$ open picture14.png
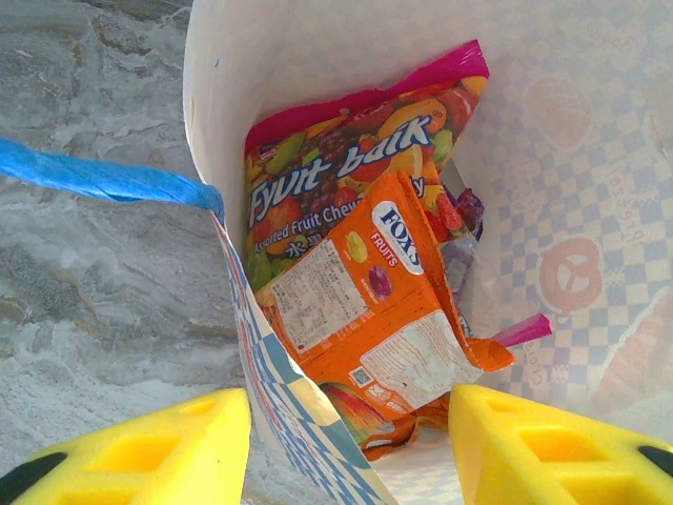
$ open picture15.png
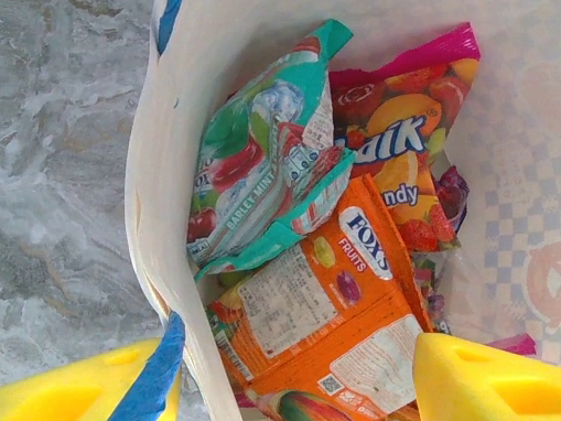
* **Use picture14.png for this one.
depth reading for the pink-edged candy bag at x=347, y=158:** 10.7 inches.
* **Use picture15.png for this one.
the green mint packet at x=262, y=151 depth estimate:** 9.4 inches.
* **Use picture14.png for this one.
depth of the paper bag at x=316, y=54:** 11.3 inches.
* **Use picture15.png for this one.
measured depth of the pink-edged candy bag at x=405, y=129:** 9.8 inches.
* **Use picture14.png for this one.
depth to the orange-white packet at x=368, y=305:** 9.0 inches.
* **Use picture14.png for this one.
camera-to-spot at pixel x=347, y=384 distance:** 9.9 inches.
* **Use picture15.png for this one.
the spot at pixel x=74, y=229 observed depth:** 13.5 inches.
